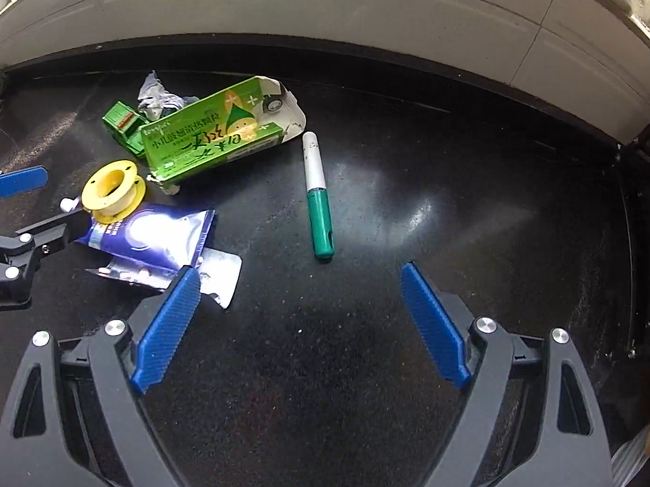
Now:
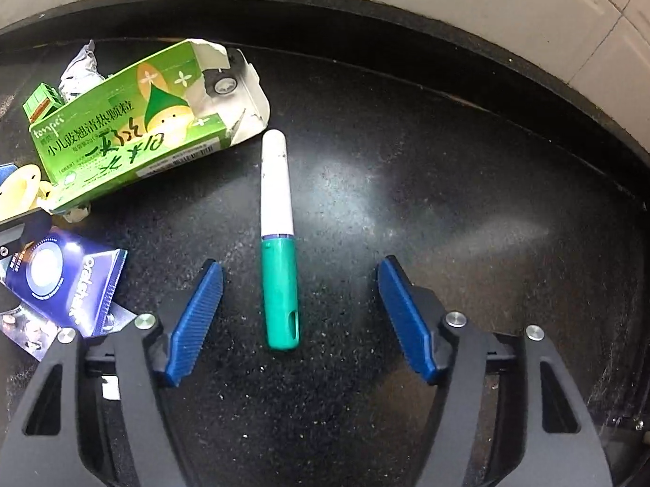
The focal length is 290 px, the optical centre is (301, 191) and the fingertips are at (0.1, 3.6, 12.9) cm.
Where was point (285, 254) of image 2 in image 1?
[322, 198]
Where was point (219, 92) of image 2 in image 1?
[270, 109]
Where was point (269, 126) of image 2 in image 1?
[306, 130]
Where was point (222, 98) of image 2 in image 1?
[272, 113]
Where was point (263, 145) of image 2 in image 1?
[303, 140]
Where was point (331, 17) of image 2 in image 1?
[337, 59]
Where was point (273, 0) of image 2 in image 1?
[298, 48]
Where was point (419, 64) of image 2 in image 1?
[398, 85]
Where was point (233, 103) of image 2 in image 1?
[279, 116]
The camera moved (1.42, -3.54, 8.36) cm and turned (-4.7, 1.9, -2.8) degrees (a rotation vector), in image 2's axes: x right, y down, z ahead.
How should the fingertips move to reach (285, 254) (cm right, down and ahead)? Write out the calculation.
Same point in image 1: (322, 198)
Lens distortion: small
Corrected for the turn = (322, 198) rotated by (4.7, -1.9, 2.8) degrees = (313, 175)
Disparity in y = 175 - 254 = -79 px
Pixels from centre = 175 - 191 = -16 px
Depth = (focal length * move down - pixels from centre * move ahead) / disparity = (290 * (-3.54) - (-16) * 8.36) / (-79) = (-1026.6 - (-133.76)) / (-79) = -892.84 / (-79) = 11.3 cm
Right of the camera = (x - centre x) * depth / focal length = (285 - 301) * 11.3 / 290 = -0.6 cm
Down from the camera = (y - centre y) * depth / focal length = (254 - 191) * 11.3 / 290 = 2.5 cm
From the fingertips = (right, down, depth) - fingertips = (-0.6, 2.5, 11.3) - (0.1, 3.6, 12.9) = (-0.7, -1.1, -1.6) cm
Between the fingers? maybe
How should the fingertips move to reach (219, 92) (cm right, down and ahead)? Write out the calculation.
Same point in image 1: (270, 109)
Lens distortion: too large to triangulate
Estimated depth: about 13.6 cm
Right of the camera: about -4.2 cm
Down from the camera: about -5.0 cm
From the fingertips = (right, down, depth) - fingertips = (-4.2, -5.0, 13.6) - (0.1, 3.6, 12.9) = (-4.3, -8.6, 0.7) cm
Between the fingers? no
